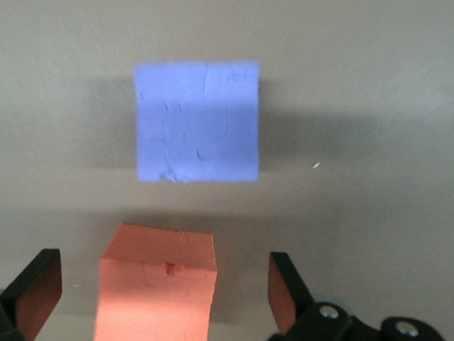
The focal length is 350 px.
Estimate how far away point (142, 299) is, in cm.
18.2
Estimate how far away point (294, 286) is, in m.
0.12
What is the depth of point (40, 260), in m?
0.14
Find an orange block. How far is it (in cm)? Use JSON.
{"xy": [158, 293], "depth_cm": 18.3}
